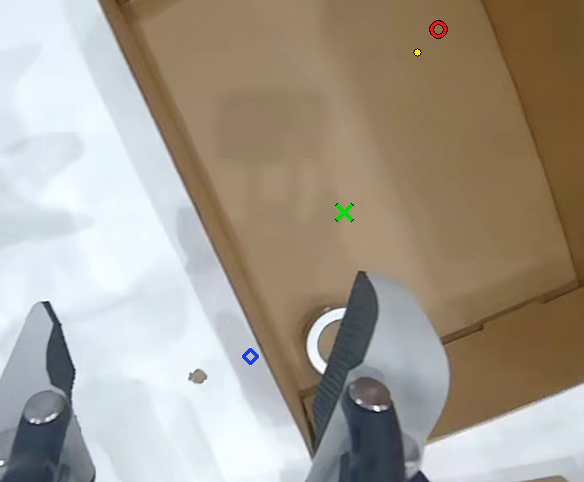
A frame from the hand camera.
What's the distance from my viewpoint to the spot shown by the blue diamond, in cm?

About 28.9 centimeters

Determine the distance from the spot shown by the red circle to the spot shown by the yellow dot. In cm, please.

About 2.0 centimeters

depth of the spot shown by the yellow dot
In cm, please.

About 28.8 centimeters

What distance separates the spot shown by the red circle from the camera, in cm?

About 28.9 centimeters

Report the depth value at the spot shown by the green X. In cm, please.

About 28.7 centimeters

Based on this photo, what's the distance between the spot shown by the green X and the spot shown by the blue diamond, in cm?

About 12.3 centimeters

